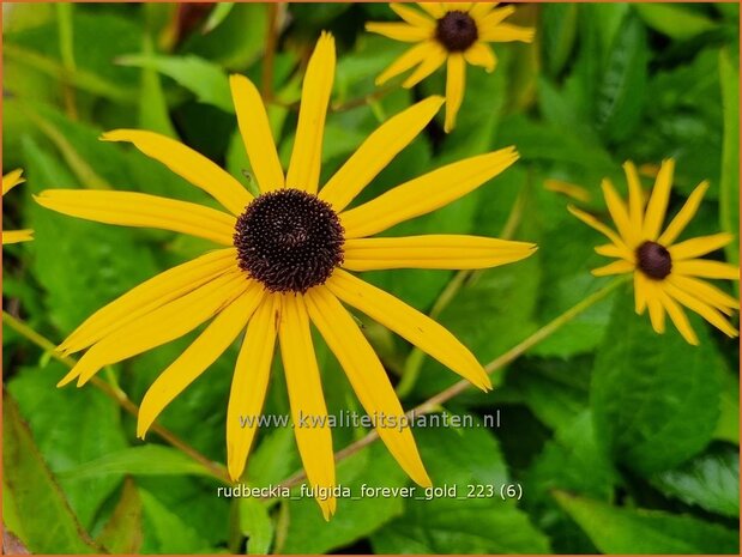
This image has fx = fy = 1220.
Prompt: Need depth of the green leaf near (x=653, y=391) from the camera.
Response: Approx. 9.5 inches.

Prompt: Sanity check: how long is the yellow petal near (x=307, y=398) really?
Response: Approx. 1.3 inches.

Prompt: Which has the larger distance to the camera, the flower stem near (x=490, y=368) or the yellow flower near (x=289, y=271)?
Response: The flower stem.

Prompt: Hey, how wide's the yellow petal near (x=307, y=398)?
Response: Approx. 0.2 inches.

Prompt: With the gripper opened to 2 inches, will the yellow flower near (x=289, y=271) fit between the fingers?
Response: No.

Prompt: Could you tell me whether the green leaf near (x=653, y=391) would fit into a gap 0.59 inches wide?
Response: No.

Prompt: Could you tell me the width of the flower disc florets near (x=289, y=241)?
Response: Approx. 0.6 inches.

